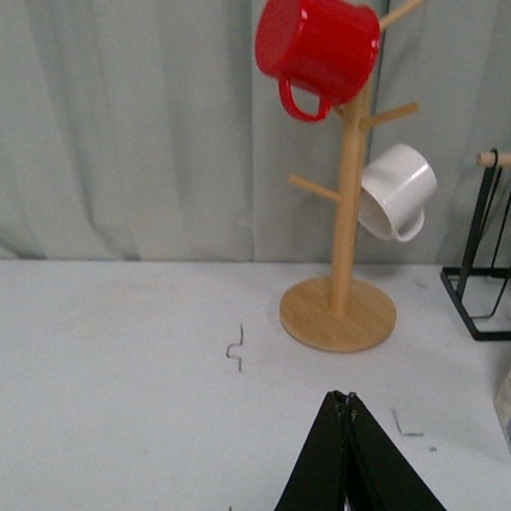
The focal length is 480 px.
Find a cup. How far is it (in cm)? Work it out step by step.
Location: (314, 44)
Edges: (257, 61), (374, 61)
Apparent span = 374 - 257 = 117 px
True span ≈ 8.4 cm
Depth = focal length * true span / apparent span = 480 * 8.4 / 117 = 34.5 cm
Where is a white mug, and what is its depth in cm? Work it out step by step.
Location: (400, 182)
Edges: (379, 237), (411, 148)
Apparent span = sqrt((411 - 379)^2 + (237 - 148)^2) = 95 px
True span ≈ 8.9 cm
Depth = focal length * true span / apparent span = 480 * 8.9 / 95 = 45.0 cm
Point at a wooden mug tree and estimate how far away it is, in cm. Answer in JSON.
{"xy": [335, 312], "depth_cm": 50.0}
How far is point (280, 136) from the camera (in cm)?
47.9
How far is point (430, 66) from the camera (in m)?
0.445
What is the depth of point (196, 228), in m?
0.561
